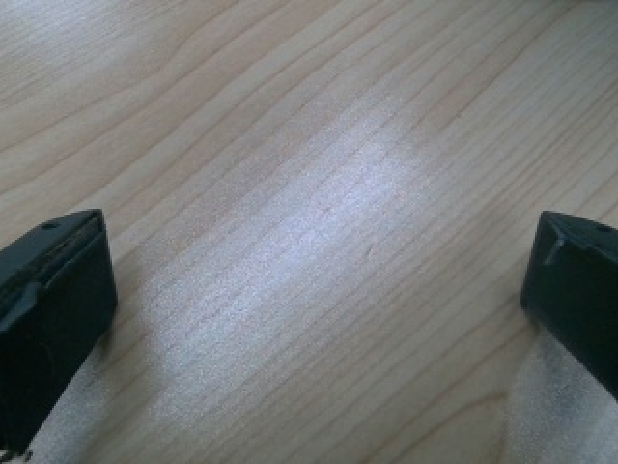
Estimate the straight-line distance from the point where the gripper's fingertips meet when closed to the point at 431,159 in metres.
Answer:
0.035

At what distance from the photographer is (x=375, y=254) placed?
10.3 centimetres

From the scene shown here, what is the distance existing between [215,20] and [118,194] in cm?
6.5

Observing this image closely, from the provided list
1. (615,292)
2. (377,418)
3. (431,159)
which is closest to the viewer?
(615,292)

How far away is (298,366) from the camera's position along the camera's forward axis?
0.092 metres

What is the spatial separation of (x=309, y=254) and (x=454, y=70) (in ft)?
0.241

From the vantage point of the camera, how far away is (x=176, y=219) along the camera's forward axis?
10.3 cm

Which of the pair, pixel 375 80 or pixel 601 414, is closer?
pixel 601 414

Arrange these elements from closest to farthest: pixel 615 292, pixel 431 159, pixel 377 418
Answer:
pixel 615 292 → pixel 377 418 → pixel 431 159

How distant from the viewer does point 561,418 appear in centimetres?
9.1

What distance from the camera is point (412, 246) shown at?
0.341 ft

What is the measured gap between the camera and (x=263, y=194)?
0.107 m

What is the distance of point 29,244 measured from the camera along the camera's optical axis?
0.067m

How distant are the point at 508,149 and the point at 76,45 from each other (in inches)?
5.10

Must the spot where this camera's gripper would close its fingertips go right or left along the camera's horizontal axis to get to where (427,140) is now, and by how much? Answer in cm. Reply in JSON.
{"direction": "right", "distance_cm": 2.7}

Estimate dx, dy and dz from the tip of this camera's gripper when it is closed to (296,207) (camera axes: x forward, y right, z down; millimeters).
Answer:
(-6, -8, -8)

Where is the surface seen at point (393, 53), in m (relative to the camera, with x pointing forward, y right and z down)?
(0.128, 0.025, -0.054)

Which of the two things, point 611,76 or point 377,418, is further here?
point 611,76

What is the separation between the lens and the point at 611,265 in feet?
0.215

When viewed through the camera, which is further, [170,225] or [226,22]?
[226,22]

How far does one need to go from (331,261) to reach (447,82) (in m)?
0.067

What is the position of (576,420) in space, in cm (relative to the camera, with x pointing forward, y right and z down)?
(9.1, 5.7, 4.0)

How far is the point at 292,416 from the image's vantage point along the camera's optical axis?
8.8 centimetres

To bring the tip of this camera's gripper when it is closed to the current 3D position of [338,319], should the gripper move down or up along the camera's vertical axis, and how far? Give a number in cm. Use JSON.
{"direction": "down", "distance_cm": 1.8}

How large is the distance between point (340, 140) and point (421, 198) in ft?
0.087

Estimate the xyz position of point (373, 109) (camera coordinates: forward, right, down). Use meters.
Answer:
(0.119, 0.018, -0.035)

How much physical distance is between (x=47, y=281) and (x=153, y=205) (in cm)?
4.2
